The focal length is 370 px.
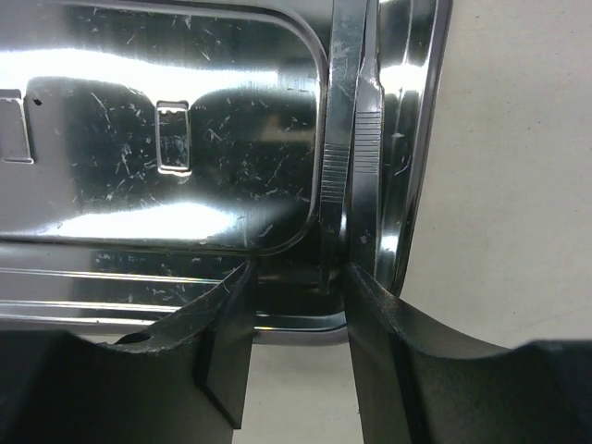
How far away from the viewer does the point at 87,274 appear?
15.3 centimetres

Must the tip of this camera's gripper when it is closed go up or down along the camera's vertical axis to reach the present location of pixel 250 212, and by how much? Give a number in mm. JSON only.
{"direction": "up", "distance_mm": 24}

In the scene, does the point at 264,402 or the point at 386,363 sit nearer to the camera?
the point at 386,363

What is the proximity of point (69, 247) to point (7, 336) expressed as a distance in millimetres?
135

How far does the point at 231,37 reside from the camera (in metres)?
0.13

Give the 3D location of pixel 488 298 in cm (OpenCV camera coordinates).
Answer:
(8.4, 3.2, 16.3)

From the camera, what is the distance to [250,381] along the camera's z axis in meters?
0.17

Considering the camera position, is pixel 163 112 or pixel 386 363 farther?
pixel 163 112

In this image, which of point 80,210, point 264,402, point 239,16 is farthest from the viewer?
point 264,402

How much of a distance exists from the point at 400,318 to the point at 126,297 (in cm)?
12.2

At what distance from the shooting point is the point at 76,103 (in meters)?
0.13

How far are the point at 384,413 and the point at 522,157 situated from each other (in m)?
0.12

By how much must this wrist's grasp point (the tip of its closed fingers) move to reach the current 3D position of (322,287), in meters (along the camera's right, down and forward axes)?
(0.010, 0.008, 0.009)

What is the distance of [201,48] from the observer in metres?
0.13

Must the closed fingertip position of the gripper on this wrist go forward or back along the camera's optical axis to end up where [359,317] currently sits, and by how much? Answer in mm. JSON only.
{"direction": "back", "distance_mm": 41}

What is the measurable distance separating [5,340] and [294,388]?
159 millimetres

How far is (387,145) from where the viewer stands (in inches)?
5.42

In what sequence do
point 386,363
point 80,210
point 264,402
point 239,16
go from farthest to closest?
1. point 264,402
2. point 80,210
3. point 239,16
4. point 386,363

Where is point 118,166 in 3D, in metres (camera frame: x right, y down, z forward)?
(-0.071, -0.024, 0.140)

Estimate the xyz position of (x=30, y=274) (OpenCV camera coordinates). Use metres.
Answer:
(-0.116, 0.020, 0.153)

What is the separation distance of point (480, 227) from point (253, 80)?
0.11 m

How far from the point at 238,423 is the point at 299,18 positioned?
0.434 feet

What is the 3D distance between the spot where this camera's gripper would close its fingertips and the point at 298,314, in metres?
0.03

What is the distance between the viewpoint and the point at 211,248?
151 mm

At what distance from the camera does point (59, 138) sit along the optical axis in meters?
0.14

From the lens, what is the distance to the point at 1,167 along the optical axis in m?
0.14

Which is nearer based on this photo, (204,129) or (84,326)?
(204,129)
